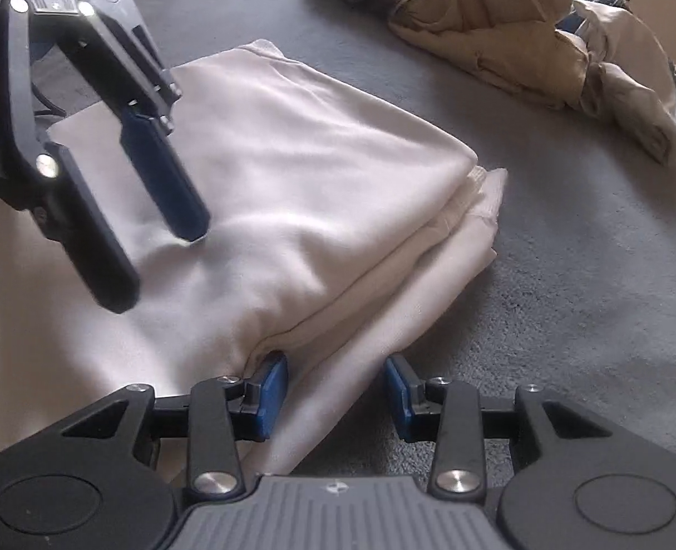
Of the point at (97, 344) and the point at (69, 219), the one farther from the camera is the point at (97, 344).
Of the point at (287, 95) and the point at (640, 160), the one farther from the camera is the point at (640, 160).
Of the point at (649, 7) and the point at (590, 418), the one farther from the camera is the point at (649, 7).
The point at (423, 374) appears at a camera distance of 0.170 m.
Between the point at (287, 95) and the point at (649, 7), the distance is 1.674 m.
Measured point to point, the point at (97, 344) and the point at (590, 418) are 0.143 m apart.
